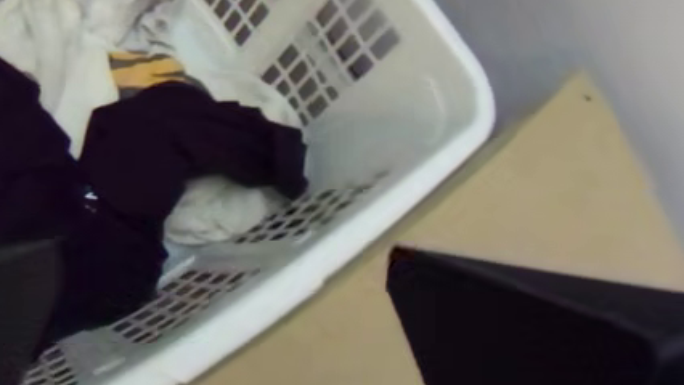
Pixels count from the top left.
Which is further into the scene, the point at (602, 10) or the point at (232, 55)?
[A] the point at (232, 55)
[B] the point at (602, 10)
A
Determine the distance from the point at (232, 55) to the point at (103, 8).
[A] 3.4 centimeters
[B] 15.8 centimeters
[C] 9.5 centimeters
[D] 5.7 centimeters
B
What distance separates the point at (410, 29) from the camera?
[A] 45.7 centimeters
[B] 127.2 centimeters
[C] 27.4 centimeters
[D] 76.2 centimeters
A
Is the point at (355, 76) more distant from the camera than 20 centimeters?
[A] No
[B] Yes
B
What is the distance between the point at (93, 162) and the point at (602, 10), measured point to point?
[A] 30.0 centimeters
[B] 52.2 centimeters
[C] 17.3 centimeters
B
